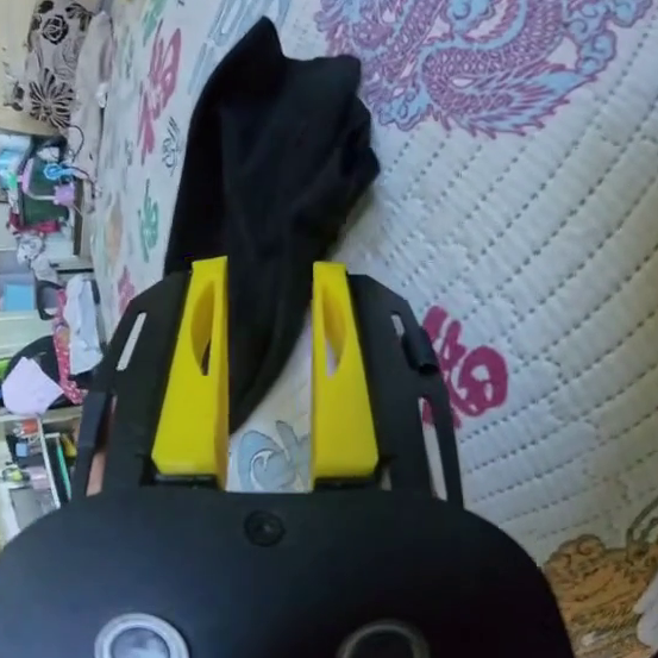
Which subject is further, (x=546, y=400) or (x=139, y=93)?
(x=139, y=93)

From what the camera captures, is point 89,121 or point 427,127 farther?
point 89,121

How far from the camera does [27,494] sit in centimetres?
161.0

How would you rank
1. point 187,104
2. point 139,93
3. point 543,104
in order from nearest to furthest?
1. point 543,104
2. point 187,104
3. point 139,93

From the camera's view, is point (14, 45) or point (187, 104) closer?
point (187, 104)

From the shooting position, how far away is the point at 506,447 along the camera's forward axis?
113 millimetres

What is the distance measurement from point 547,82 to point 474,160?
0.123 ft

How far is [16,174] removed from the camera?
1.030m

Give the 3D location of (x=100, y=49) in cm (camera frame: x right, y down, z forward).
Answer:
(-71.6, -88.8, 65.7)

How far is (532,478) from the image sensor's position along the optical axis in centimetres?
10.6

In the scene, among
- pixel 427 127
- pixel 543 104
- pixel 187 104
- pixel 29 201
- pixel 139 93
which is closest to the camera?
pixel 543 104

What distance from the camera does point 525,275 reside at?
3.91 inches

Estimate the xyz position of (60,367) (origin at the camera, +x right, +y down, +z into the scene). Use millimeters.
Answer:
(-1322, 246, 1333)

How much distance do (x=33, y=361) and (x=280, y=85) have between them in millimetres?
1978

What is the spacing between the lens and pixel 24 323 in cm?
178.2

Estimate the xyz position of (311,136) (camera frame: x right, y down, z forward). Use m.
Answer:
(-0.006, -0.086, 0.135)

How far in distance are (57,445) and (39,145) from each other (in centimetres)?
190.6

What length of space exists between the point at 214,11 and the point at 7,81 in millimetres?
1747

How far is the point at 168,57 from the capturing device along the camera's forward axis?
0.944ft

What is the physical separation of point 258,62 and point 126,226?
475mm

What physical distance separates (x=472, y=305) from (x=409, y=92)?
86 mm

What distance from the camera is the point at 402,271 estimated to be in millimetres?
133

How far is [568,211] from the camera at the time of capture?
85 mm
